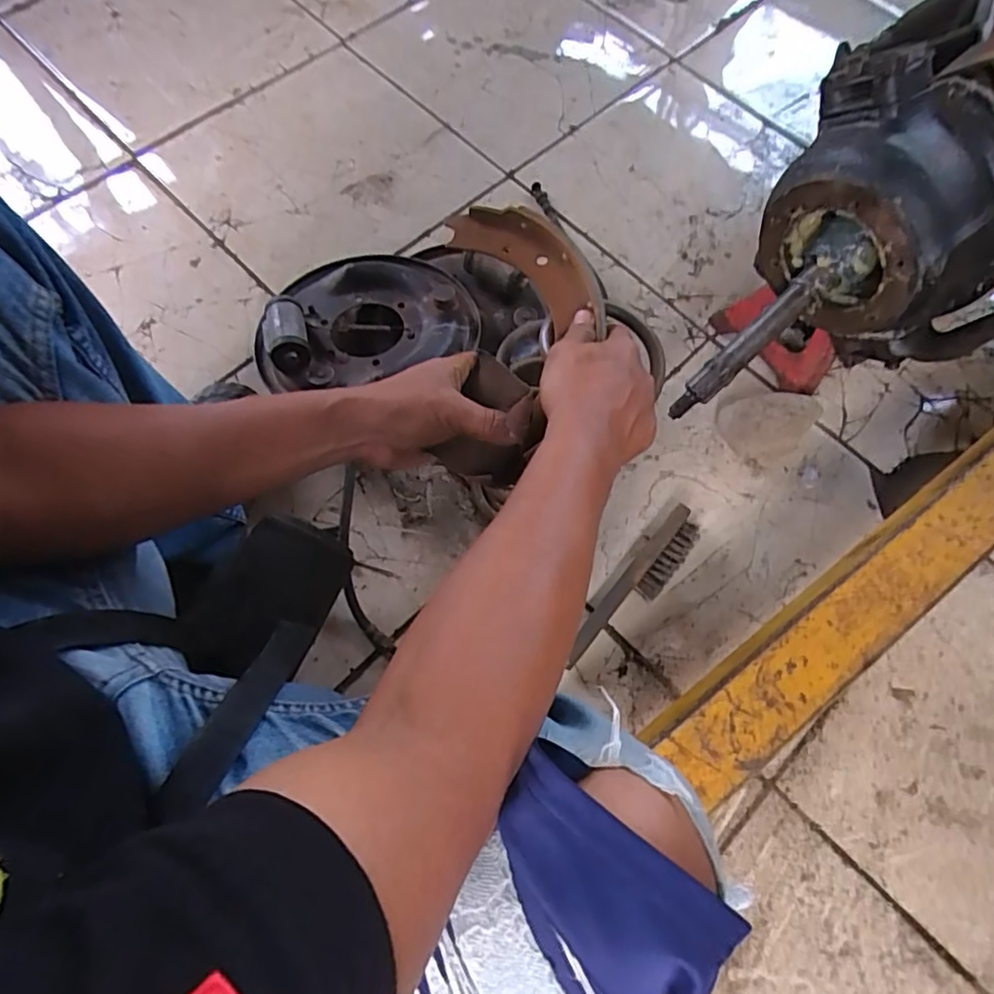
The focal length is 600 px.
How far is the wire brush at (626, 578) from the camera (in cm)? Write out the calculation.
Edges: (690, 509), (568, 668)
Real span across the view ~ 24.1 cm
Span in pixels = sqrt((690 - 568)**2 + (668 - 509)**2) = 200 px
Depth = focal length * real span / span in pixels = 600 * 24.1 / 200 = 72.3 cm
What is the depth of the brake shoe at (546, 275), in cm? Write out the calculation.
Edges: (466, 211), (606, 336)
Real span across the view ~ 14.9 cm
Span in pixels = sqrt((606 - 466)**2 + (336 - 211)**2) = 188 px
Depth = focal length * real span / span in pixels = 600 * 14.9 / 188 = 47.6 cm
